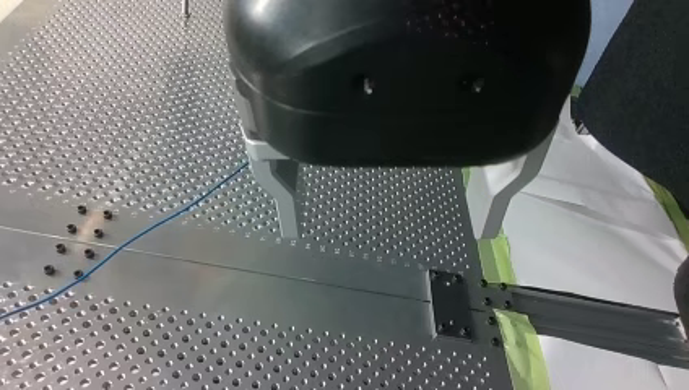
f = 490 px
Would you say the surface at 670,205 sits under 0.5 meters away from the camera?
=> No.
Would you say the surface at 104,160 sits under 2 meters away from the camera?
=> Yes.
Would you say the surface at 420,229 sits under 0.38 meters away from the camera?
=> No.
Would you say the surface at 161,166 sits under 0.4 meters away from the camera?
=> No.
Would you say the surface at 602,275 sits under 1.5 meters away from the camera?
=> Yes.
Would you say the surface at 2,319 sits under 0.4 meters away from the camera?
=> No.
